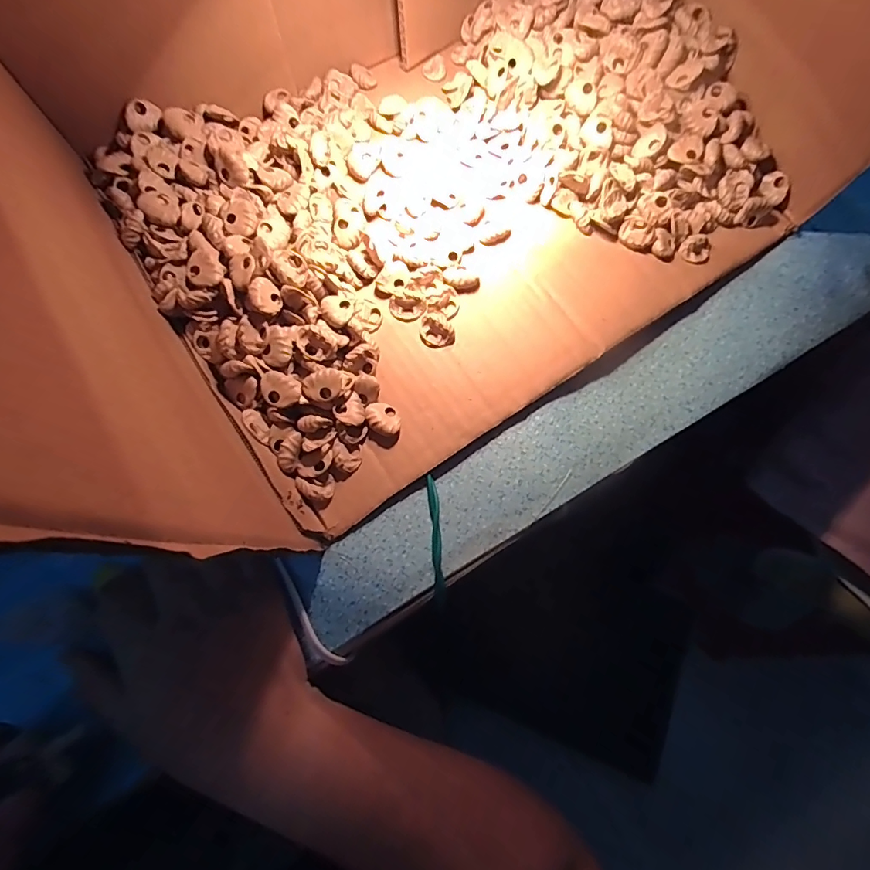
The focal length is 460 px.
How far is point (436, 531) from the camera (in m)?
0.276
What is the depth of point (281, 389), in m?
0.265
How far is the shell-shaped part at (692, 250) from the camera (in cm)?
32.3
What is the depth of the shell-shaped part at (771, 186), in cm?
33.8
